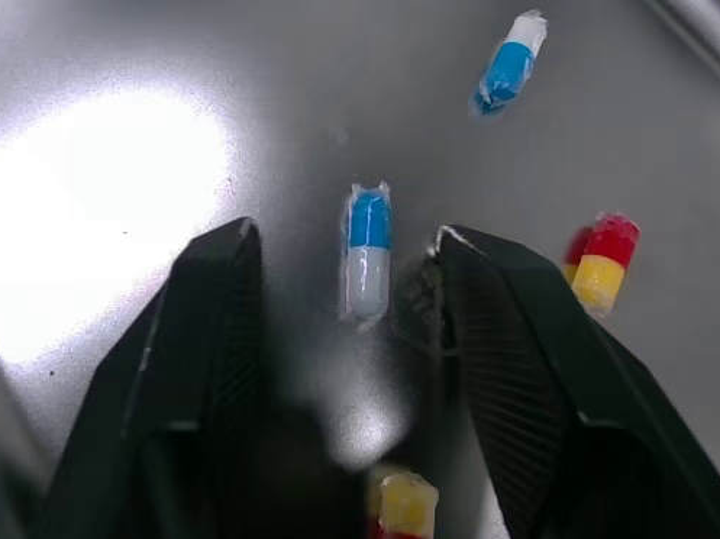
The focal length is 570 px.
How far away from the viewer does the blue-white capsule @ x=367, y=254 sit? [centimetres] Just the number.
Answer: 10.6
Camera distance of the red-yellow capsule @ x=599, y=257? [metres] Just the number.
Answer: 0.112
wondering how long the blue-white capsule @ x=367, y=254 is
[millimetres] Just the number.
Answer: 26
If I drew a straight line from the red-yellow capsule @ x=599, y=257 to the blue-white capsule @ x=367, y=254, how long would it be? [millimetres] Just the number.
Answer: 48
